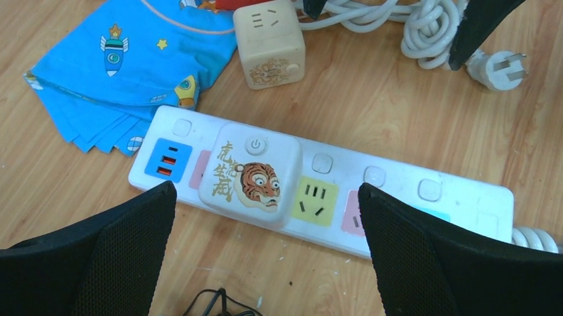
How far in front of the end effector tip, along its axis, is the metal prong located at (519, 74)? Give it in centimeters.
13.3 centimeters

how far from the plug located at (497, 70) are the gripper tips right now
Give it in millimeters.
245 millimeters

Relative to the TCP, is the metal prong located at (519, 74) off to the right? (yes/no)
yes

